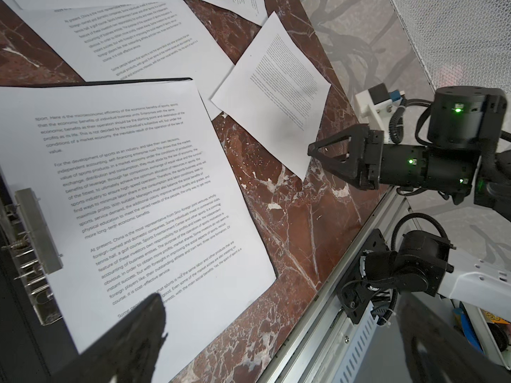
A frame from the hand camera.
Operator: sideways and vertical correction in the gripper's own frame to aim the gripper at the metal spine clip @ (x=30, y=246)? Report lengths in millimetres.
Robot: The gripper should go 209 millimetres left and 54 millimetres down.
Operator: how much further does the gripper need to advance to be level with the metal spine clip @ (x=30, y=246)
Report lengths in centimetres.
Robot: Roughly 9.3 centimetres ahead of the tips.
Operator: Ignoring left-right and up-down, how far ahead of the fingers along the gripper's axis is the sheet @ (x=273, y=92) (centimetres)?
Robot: That'd be 41.4 centimetres.
